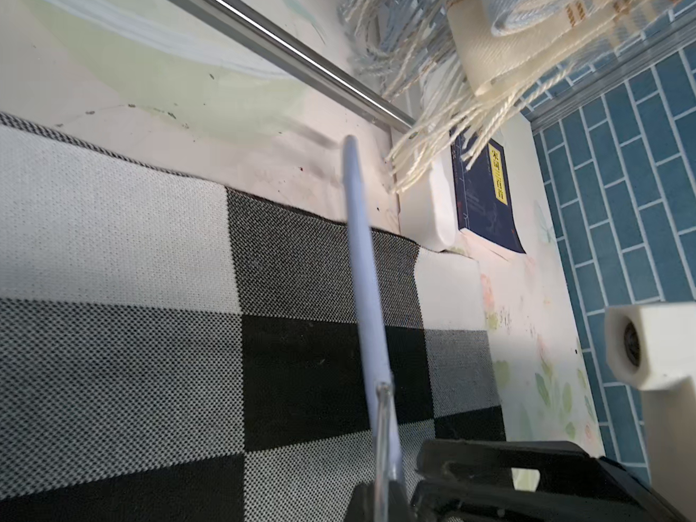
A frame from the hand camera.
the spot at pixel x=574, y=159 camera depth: 28 inches
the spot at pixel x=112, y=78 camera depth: 9 inches
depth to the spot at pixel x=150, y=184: 8 inches
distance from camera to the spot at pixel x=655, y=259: 23 inches
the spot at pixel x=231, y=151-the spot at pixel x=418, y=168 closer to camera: The spot at pixel x=231, y=151
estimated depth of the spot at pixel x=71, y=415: 6 inches
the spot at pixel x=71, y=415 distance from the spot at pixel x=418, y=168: 12 inches
